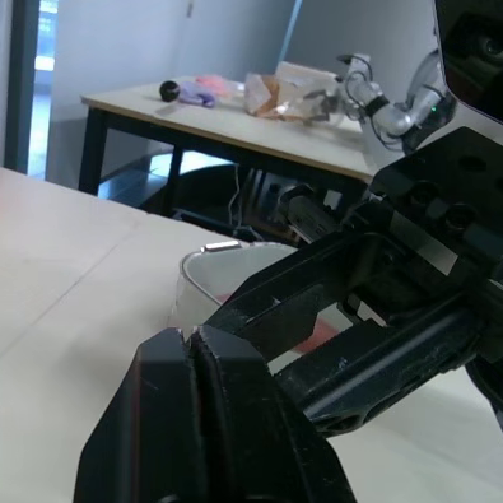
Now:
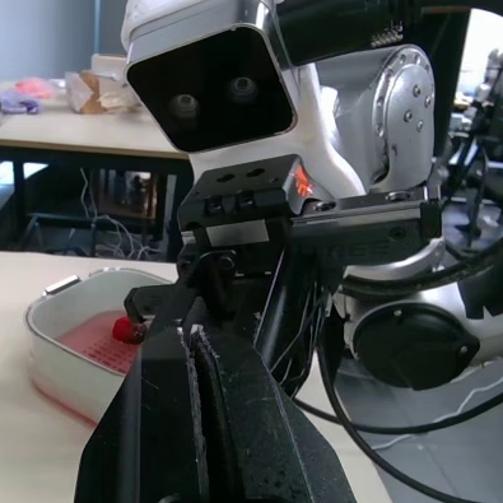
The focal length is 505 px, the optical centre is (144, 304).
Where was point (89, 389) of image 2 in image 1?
hidden
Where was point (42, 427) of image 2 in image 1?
hidden
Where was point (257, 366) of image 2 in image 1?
on the gripper
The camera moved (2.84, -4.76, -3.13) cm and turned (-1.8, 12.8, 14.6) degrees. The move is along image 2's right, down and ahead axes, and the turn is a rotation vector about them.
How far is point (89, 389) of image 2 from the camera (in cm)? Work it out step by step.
Same point in image 1: hidden, so can't triangulate
Estimated depth: about 38.2 cm
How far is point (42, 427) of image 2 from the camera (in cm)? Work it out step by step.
Same point in image 1: hidden, so can't triangulate
Estimated depth: about 40.3 cm
